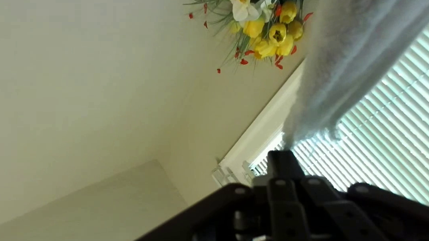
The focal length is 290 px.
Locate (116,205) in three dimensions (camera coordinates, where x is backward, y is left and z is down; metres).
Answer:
(-1.361, 0.449, 0.393)

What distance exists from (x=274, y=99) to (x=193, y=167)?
627mm

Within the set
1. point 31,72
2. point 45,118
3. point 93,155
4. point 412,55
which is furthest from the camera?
point 93,155

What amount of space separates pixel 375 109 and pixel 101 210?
1171 millimetres

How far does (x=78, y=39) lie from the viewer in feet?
2.362

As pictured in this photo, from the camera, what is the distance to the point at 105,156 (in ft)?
3.979

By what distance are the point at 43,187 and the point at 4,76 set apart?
580mm

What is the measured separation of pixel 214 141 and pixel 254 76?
0.366m

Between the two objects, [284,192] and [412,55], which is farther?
[412,55]

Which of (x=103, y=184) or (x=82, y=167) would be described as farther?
(x=103, y=184)

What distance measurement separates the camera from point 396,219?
0.333ft

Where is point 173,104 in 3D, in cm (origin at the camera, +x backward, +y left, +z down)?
(-119.4, 16.4, -6.6)

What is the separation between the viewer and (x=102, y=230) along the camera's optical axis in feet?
4.233

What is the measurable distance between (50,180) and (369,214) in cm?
120.7

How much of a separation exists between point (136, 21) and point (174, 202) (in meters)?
1.002

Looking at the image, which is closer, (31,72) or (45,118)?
(31,72)

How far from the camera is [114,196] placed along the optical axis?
1376 millimetres

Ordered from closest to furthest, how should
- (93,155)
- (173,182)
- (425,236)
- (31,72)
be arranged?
(425,236) → (31,72) → (93,155) → (173,182)

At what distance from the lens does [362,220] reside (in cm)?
9.0

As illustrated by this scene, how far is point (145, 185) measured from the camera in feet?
4.837

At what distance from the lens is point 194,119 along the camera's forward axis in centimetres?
125.8

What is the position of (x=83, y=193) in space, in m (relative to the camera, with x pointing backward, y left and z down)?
(-1.318, 0.578, 0.327)

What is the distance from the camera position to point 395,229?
10.2cm
